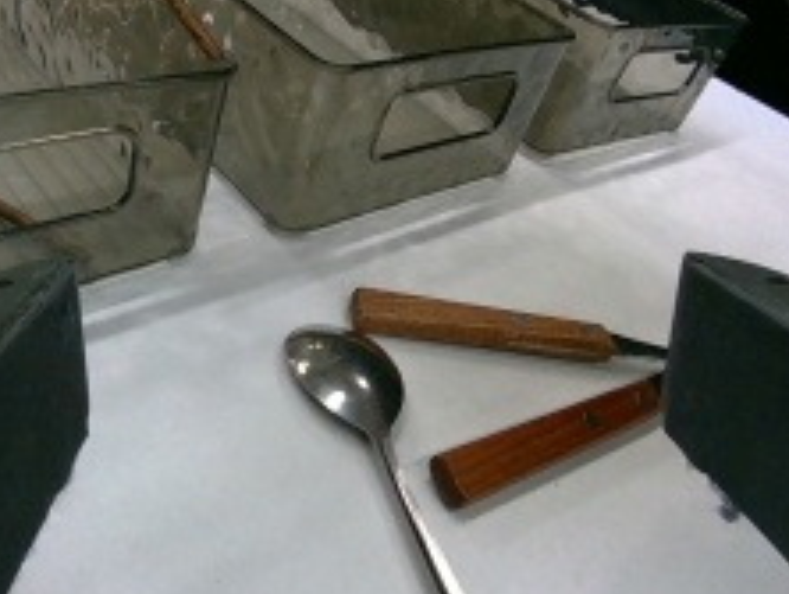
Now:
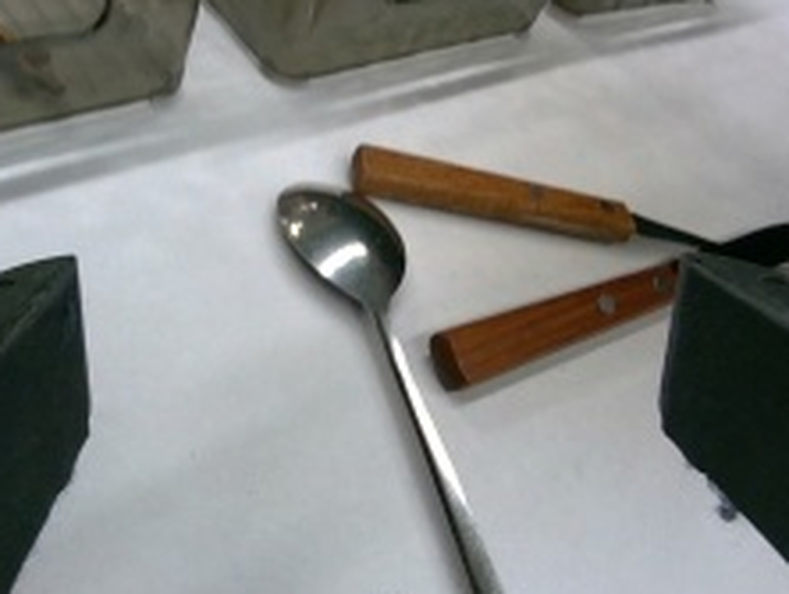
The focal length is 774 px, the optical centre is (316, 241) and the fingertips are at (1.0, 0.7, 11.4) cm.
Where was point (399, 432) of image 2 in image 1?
[406, 550]
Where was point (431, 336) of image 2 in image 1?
[430, 458]
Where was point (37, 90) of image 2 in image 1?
[71, 260]
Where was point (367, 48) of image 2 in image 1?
[359, 199]
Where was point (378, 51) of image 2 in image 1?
[370, 202]
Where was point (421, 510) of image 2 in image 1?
out of view
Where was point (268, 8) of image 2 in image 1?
[268, 172]
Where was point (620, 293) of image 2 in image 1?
[605, 409]
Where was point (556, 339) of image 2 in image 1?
[546, 456]
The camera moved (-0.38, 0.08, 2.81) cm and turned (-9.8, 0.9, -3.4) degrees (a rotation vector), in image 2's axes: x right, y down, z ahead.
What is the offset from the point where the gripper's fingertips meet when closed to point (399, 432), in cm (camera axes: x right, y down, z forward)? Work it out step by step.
Same point in image 1: (406, 550)
Lens distortion: small
Corrected for the turn = (406, 550) rotated by (9.8, -0.9, 3.4) degrees = (376, 409)
Parallax in x = 376 - 399 = -23 px
Pixels from centre = 376 - 316 = 60 px
Depth = (focal length × move right - pixels from centre × move ahead) / parallax = (774 × (-0.38) - 60 × 2.81) / (-23) = (-294.12 - 168.6) / (-23) = -462.72 / (-23) = 20.1 cm
Right of the camera = (x - centre x) × depth / focal length = (399 - 316) × 20.1 / 774 = 2.2 cm
Down from the camera = (y - centre y) × depth / focal length = (432 - 241) × 20.1 / 774 = 5.0 cm
Offset = (right, down, depth) - fingertips = (2.2, 5.0, 20.1) - (1.0, 0.7, 11.4) = (1.2, 4.3, 8.7) cm
Between the fingers? no
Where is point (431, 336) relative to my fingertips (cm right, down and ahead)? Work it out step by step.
Same point in image 1: (430, 458)
Lens distortion: small
Corrected for the turn = (430, 458) rotated by (9.8, -0.9, 3.4) degrees = (405, 326)
Parallax in x = 405 - 431 = -26 px
Pixels from centre = 405 - 316 = 89 px
Depth = (focal length × move right - pixels from centre × move ahead) / parallax = (774 × (-0.38) - 89 × 2.81) / (-26) = (-294.12 - 250.09) / (-26) = -544.21 / (-26) = 20.9 cm
Right of the camera = (x - centre x) × depth / focal length = (431 - 316) × 20.9 / 774 = 3.1 cm
Down from the camera = (y - centre y) × depth / focal length = (336 - 241) × 20.9 / 774 = 2.6 cm
Offset = (right, down, depth) - fingertips = (3.1, 2.6, 20.9) - (1.0, 0.7, 11.4) = (2.1, 1.9, 9.5) cm
Between the fingers? no
